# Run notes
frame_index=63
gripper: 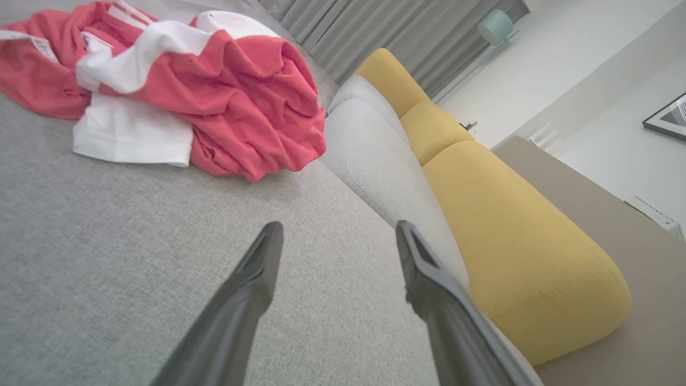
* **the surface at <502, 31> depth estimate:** 282.5 cm
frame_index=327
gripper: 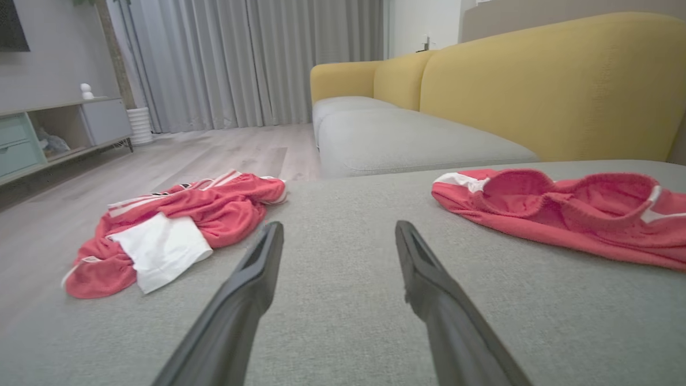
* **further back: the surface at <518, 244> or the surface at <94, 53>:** the surface at <94, 53>
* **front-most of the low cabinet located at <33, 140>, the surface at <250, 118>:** the low cabinet located at <33, 140>
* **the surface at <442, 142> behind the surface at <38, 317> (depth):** 56.2 cm
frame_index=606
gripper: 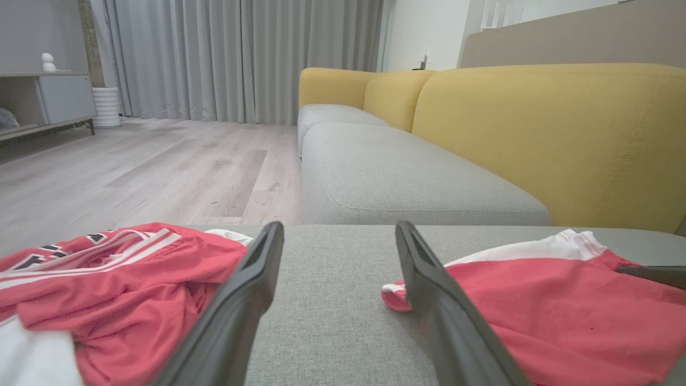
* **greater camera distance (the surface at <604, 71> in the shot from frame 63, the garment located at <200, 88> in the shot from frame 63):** the surface at <604, 71> in the shot from frame 63
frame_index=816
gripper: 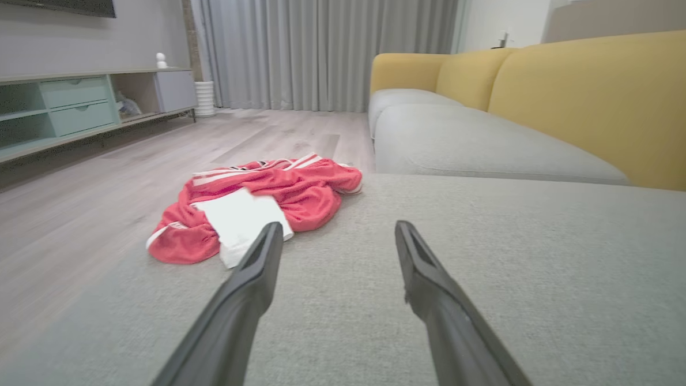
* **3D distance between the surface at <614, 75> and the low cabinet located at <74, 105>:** 247.7 cm
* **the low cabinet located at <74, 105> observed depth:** 157.7 cm
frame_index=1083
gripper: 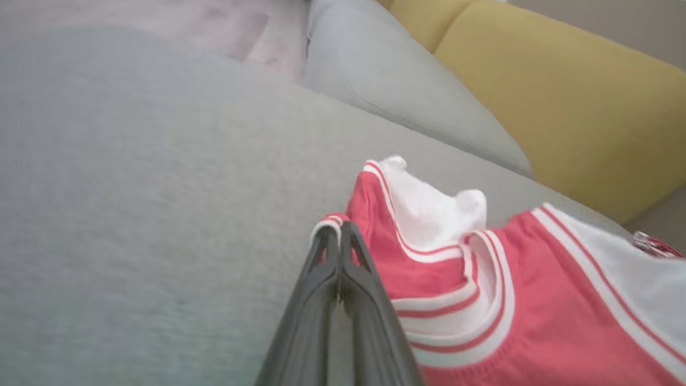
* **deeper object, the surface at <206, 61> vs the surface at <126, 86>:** the surface at <206, 61>
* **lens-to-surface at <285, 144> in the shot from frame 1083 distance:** 24.4 cm
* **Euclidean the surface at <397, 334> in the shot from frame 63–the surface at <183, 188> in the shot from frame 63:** 24.3 cm
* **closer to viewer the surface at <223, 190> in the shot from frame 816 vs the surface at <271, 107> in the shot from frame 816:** the surface at <223, 190> in the shot from frame 816
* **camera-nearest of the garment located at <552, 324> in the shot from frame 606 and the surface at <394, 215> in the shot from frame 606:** the garment located at <552, 324> in the shot from frame 606
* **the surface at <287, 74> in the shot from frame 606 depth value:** 346.3 cm
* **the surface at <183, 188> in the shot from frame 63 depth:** 21.2 cm
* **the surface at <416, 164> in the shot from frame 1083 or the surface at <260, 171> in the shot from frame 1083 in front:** the surface at <260, 171> in the shot from frame 1083
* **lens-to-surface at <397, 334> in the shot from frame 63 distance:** 28.1 cm
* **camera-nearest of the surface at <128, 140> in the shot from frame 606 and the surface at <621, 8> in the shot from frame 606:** the surface at <621, 8> in the shot from frame 606
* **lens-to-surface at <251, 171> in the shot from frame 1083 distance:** 20.1 cm
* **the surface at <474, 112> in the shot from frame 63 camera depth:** 250.7 cm
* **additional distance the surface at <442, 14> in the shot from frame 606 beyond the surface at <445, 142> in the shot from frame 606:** 74.5 cm
